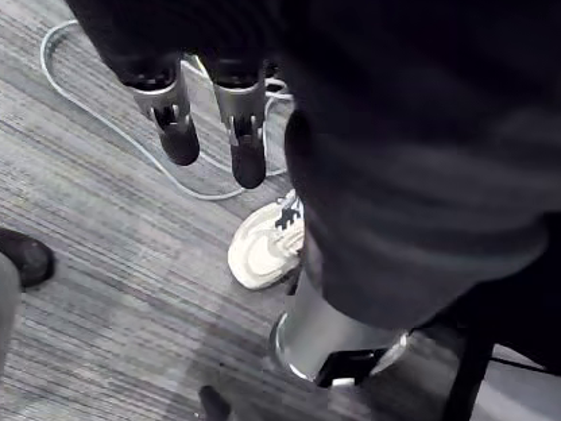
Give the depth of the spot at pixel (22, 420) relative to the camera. 52.8 cm
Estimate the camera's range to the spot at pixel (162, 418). 58.1 cm
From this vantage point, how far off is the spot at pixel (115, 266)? 57.8 cm
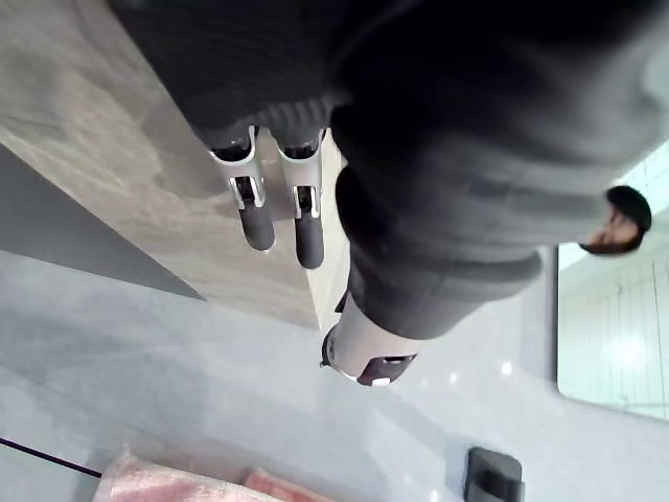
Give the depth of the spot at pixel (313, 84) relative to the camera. 6.8 cm
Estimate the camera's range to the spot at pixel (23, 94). 11.8 cm
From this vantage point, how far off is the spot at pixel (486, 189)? 5.4 cm
